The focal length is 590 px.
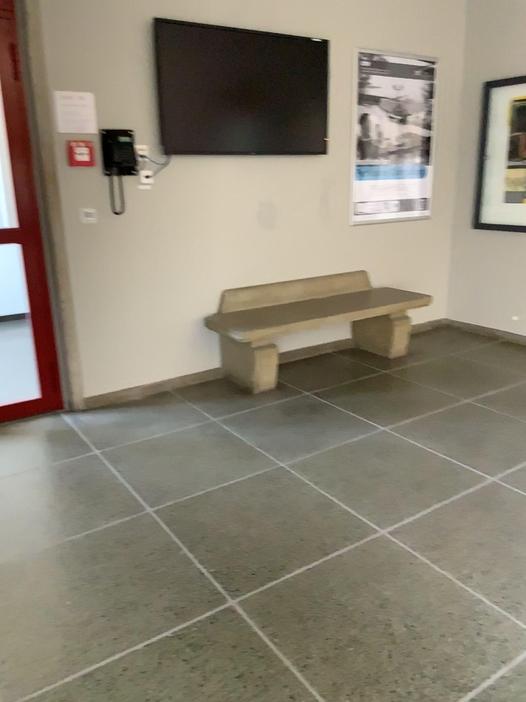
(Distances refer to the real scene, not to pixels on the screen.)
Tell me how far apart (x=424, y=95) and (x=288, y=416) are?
9.49 feet

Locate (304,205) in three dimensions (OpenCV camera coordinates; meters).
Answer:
(0.30, -0.99, 4.21)

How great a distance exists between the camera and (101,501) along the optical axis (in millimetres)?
2514

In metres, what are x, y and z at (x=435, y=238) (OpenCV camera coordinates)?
(1.46, -0.88, 4.92)

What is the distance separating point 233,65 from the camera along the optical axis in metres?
3.61

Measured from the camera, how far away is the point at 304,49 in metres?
3.87

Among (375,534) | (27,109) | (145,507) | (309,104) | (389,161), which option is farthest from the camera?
(389,161)

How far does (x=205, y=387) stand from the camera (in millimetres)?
3832

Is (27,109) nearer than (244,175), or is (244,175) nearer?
(27,109)

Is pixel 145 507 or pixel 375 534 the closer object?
pixel 375 534

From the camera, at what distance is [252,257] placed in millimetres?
4074

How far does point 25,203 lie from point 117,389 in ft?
4.09

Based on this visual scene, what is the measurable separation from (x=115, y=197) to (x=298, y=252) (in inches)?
56.0

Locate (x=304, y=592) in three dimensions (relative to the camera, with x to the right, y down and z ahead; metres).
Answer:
(0.14, 0.83, 1.95)

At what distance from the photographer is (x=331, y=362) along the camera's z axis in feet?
13.9

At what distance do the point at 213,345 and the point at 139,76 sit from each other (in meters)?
1.72

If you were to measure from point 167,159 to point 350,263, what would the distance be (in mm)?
1700

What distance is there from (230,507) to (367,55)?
3368mm

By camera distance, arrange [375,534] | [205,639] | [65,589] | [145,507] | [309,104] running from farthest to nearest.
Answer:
[309,104] → [145,507] → [375,534] → [65,589] → [205,639]

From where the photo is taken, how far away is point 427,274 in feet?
16.3

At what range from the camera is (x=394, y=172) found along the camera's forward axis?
4.59 m

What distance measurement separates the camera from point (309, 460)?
112 inches
